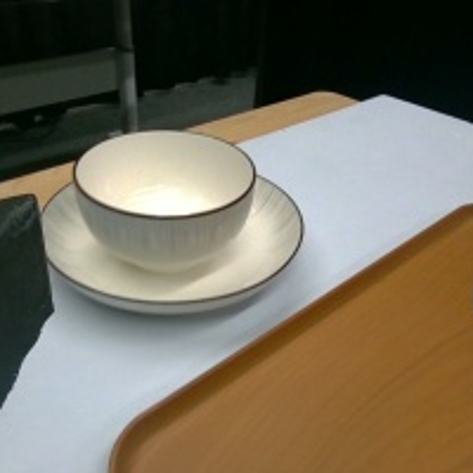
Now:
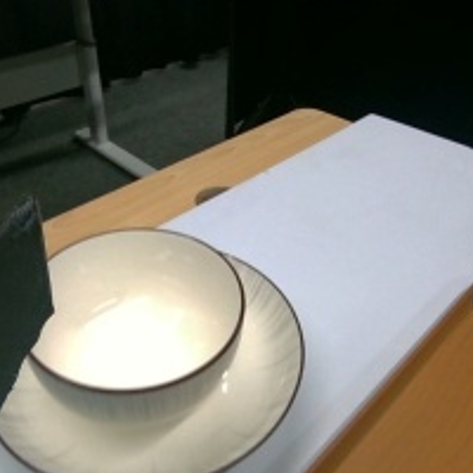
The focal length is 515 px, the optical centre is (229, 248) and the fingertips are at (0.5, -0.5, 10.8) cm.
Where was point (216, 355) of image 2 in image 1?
[226, 204]
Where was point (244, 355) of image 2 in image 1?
[255, 235]
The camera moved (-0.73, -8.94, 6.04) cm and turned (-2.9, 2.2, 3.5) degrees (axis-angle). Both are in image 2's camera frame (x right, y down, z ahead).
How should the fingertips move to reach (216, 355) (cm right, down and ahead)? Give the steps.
In image 1: (226, 204)
Lens distortion: small
Corrected for the turn = (226, 204) rotated by (2.9, -2.2, -3.5) degrees = (203, 178)
Disparity in y = 178 − 355 = -177 px
Pixels from centre = 178 − 248 = -70 px
Depth = (focal length × move down − pixels from centre × move ahead) ÷ disparity = (515 × (-8.94) − (-70) × 6.04) ÷ (-177) = (-4604.1 − (-422.8)) ÷ (-177) = -4181.3 ÷ (-177) = 23.6 cm
Right of the camera = (x − centre x) × depth ÷ focal length = (216 − 229) × 23.6 ÷ 515 = -0.6 cm
Down from the camera = (y − centre y) × depth ÷ focal length = (355 − 248) × 23.6 ÷ 515 = 4.9 cm
From the fingertips = (right, down, depth) − fingertips = (-0.6, 4.9, 23.6) − (0.5, -0.5, 10.8) = (-1.1, 5.4, 12.8) cm
Between the fingers? no
